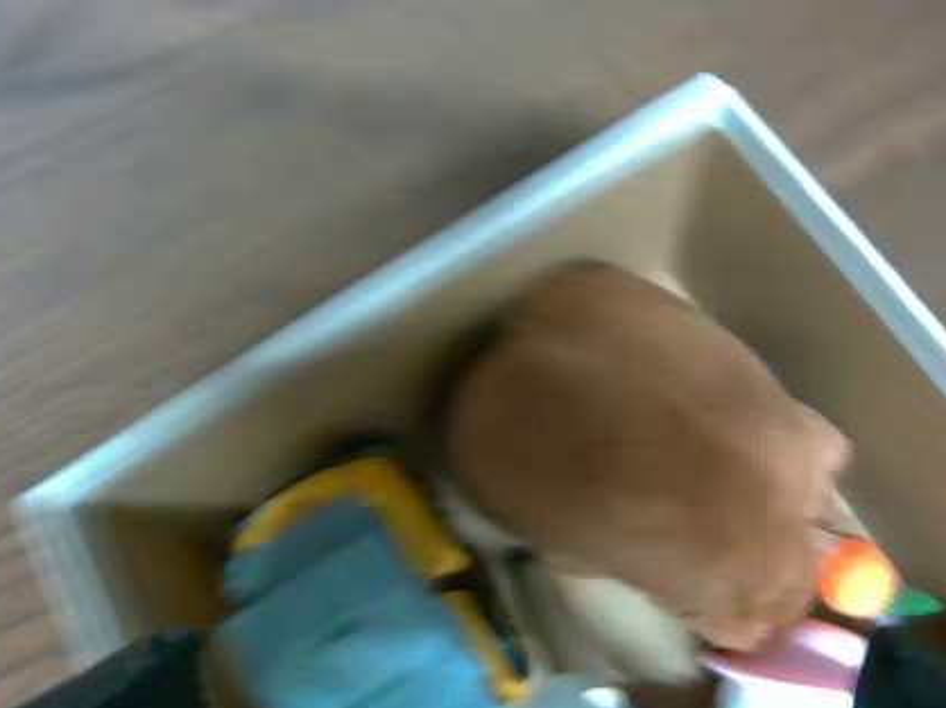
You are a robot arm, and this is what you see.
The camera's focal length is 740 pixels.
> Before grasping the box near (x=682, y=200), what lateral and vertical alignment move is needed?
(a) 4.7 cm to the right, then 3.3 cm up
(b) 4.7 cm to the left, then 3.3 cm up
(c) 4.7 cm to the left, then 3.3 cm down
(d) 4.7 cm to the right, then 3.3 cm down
a
